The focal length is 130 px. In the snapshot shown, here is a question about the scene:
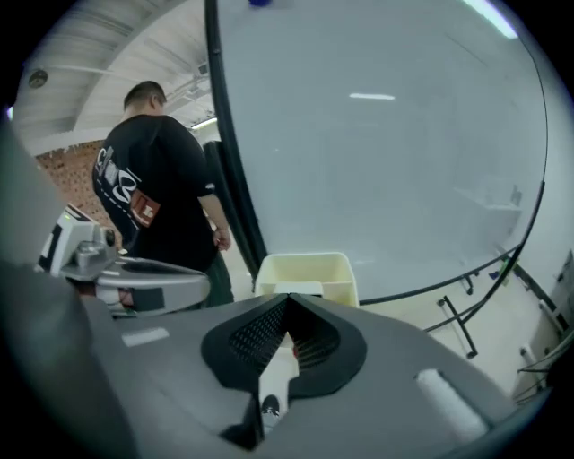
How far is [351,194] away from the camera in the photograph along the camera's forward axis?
0.458 ft

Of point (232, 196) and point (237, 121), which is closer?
point (237, 121)

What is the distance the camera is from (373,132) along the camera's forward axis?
0.104 meters

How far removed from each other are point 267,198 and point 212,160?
0.249 feet

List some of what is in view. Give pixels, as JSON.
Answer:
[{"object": "box", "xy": [305, 269]}, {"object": "pale flat block", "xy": [292, 289]}]

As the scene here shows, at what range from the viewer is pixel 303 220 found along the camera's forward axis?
0.163 metres

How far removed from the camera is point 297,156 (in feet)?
0.419

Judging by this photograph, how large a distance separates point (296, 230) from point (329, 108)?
139mm

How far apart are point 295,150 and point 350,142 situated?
5.5 cm

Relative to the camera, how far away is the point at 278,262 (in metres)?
0.193

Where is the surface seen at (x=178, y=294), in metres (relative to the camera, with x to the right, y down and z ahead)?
(-0.101, 0.062, 0.098)

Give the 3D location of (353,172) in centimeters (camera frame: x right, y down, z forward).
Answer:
(6.8, -5.8, 12.8)

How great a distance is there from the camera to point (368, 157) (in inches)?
4.62

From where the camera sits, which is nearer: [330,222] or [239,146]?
[239,146]

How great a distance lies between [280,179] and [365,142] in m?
0.096

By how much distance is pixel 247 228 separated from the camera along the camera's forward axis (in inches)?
6.77

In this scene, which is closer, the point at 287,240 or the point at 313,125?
the point at 313,125

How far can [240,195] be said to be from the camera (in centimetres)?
15.0
